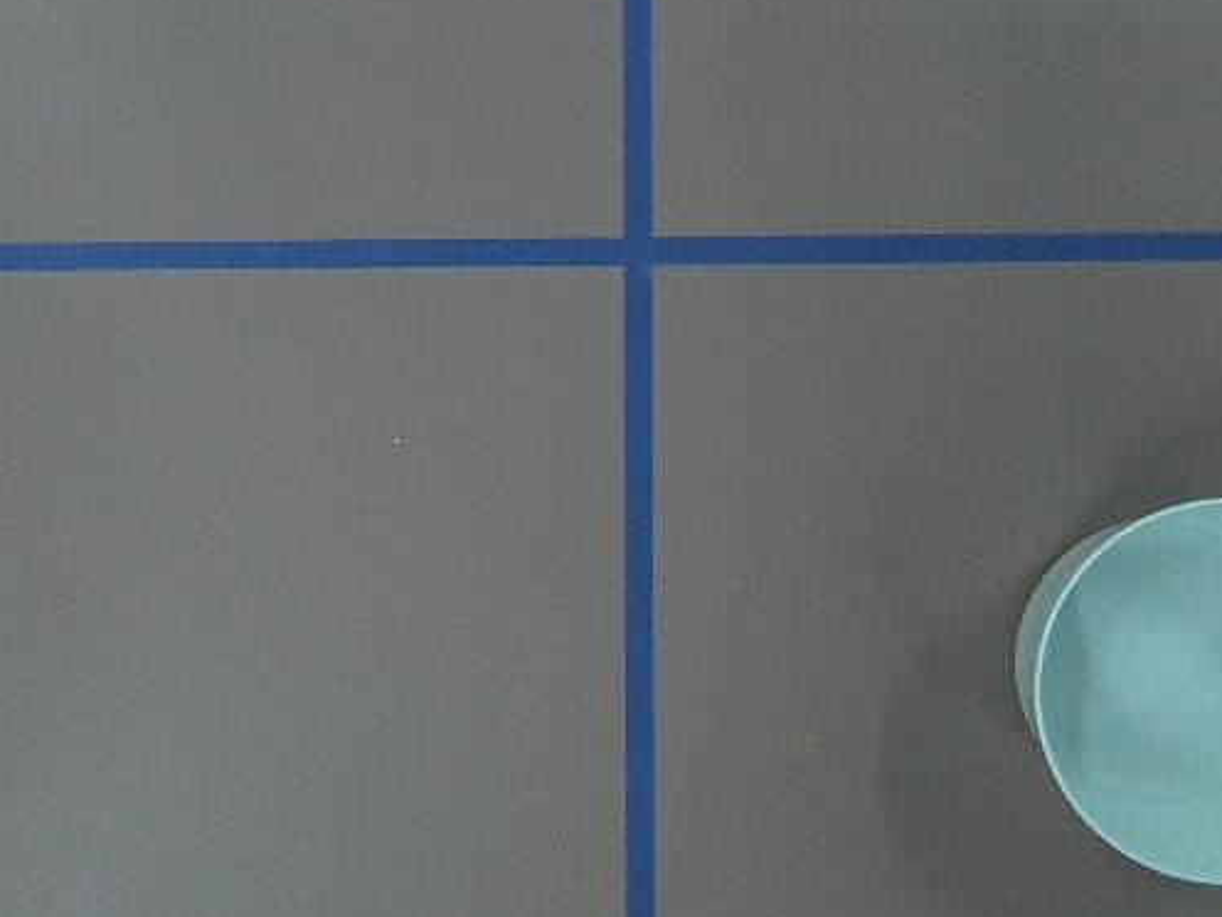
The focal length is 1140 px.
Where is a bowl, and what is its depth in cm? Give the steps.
Position in the image: (1181, 688)
Endpoints: (1155, 511), (1155, 871)
Size in the image = 871 - 511 = 360 px
Actual size ≈ 11.9 cm
Distance from the camera = focal length * actual size / size in the image = 1140 * 11.9 / 360 = 37.7 cm
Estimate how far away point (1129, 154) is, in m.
0.403
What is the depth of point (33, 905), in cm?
41.6
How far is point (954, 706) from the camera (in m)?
0.405
